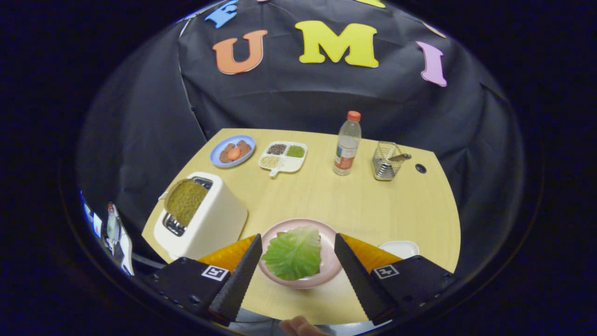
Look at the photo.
nearest pick (the white toaster located at (210, 224), the green leaf located at (293, 254)) - The white toaster.
nearest pick (the white divided dish located at (283, 157), the pink plate located at (326, 273)) - The pink plate.
nearest pick (the point at (272, 280), the small white tray located at (401, 248)) - The point at (272, 280).
nearest pick (the point at (349, 113), the point at (316, 158)) - The point at (349, 113).
nearest pick (the point at (190, 205), the point at (267, 98)) - The point at (190, 205).
